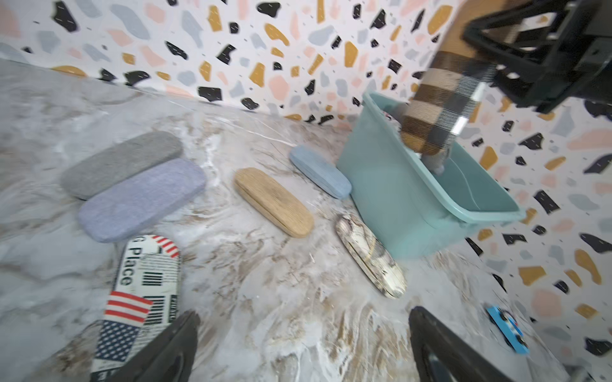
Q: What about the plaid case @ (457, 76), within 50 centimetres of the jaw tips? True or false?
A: true
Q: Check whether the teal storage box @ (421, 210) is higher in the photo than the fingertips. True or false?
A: True.
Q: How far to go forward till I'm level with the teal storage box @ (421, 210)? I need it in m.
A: That'd be 0.228 metres.
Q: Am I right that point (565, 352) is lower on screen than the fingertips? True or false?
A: True.
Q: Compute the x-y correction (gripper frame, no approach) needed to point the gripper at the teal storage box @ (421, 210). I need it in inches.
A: Go 7.3 inches to the right and 3.1 inches down.
